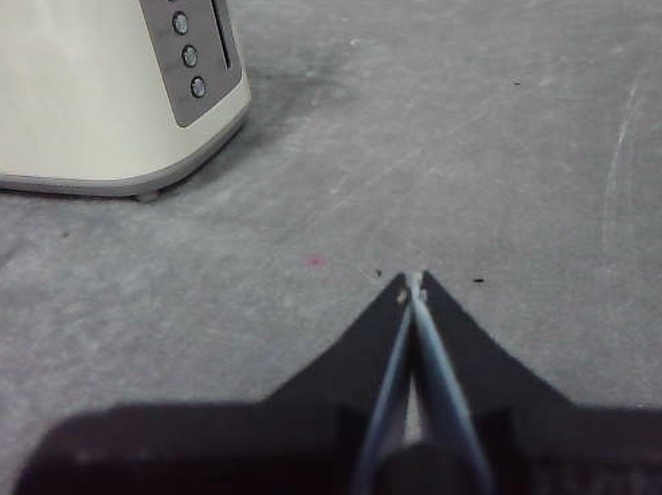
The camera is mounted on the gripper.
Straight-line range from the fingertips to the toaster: 284mm.
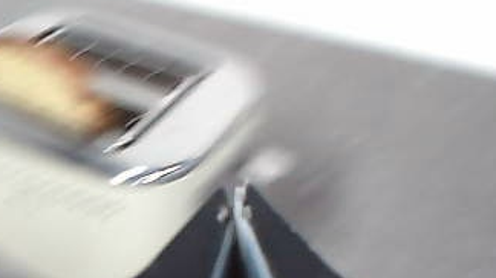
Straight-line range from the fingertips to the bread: 404mm.
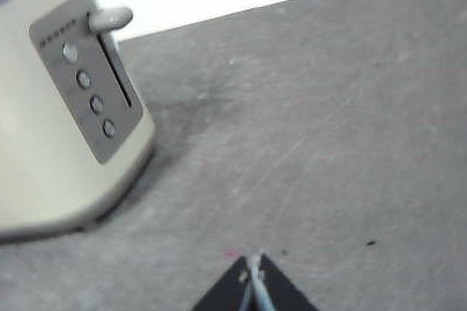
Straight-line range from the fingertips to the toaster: 279mm.
